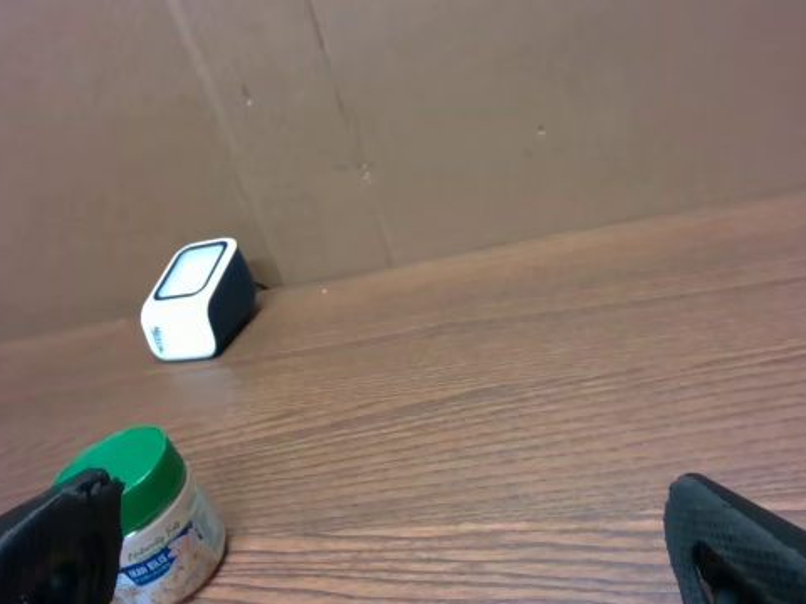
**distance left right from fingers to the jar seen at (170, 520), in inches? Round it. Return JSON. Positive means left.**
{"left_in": 5}

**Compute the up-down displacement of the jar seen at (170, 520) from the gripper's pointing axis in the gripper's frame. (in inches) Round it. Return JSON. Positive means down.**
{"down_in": 6}

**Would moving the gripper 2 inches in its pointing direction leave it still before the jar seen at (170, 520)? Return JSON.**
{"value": true}

